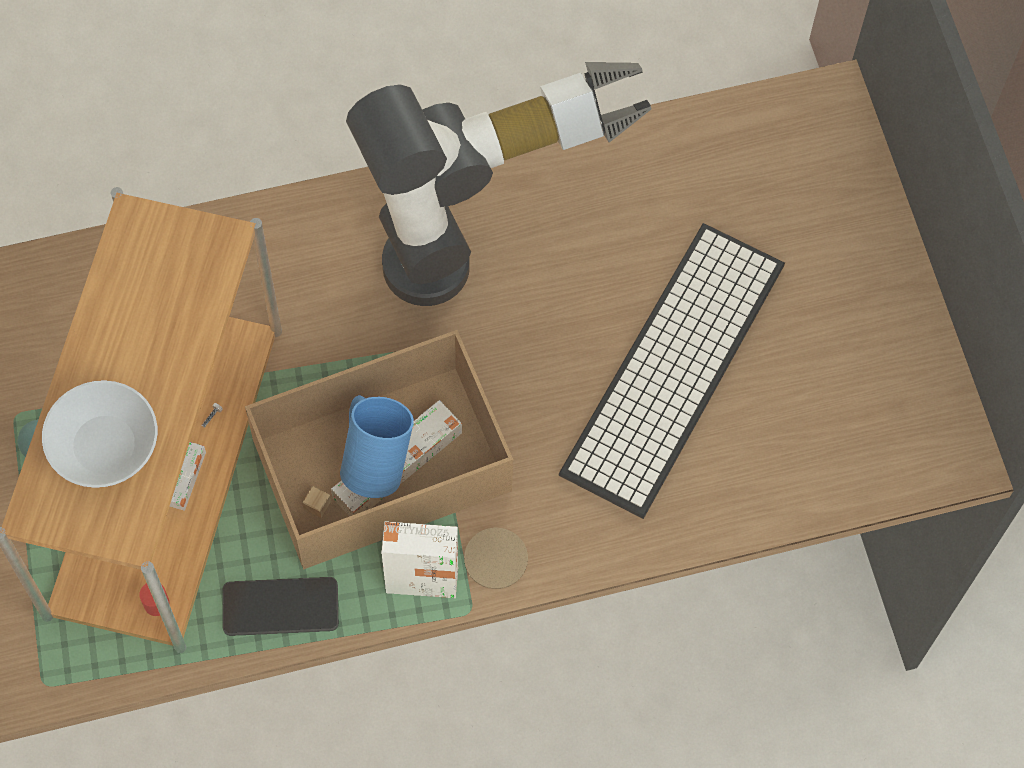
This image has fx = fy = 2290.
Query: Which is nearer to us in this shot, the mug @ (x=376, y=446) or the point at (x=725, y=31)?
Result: The mug @ (x=376, y=446)
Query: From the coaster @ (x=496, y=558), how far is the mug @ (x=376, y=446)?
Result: Approximately 0.24 meters
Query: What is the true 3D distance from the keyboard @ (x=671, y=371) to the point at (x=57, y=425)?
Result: Approximately 0.87 meters
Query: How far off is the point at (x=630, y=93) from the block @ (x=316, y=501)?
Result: Approximately 1.54 meters
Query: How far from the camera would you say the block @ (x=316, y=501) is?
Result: Approximately 3.05 meters
